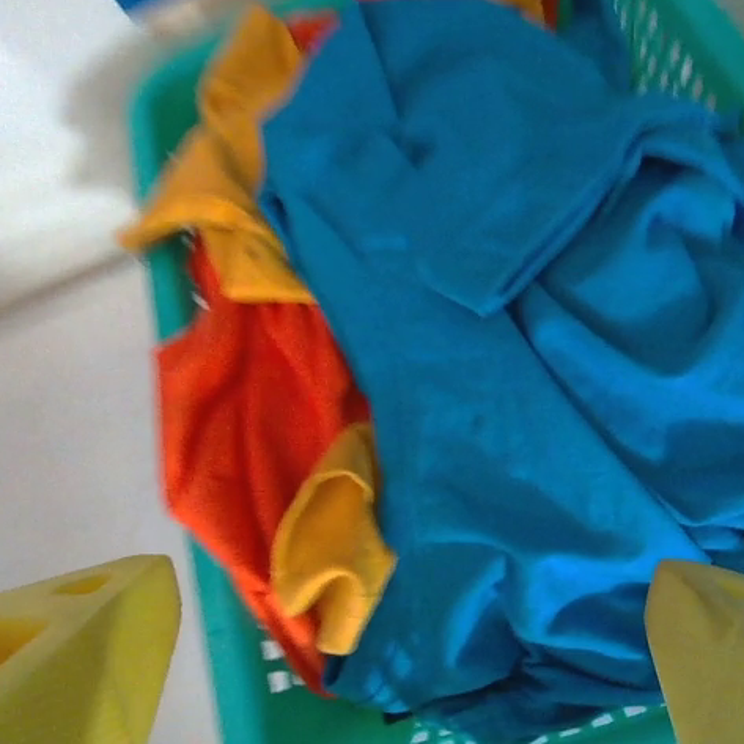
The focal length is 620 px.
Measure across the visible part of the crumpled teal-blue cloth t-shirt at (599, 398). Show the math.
Physical size ≈ 24.8 cm
Opposite edges: (549, 30), (642, 703)
Size in pixels = √((642 − 549)² + (703 − 30)²) = 679 px
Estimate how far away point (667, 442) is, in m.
0.179
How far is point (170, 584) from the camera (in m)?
0.092
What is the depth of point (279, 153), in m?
0.234
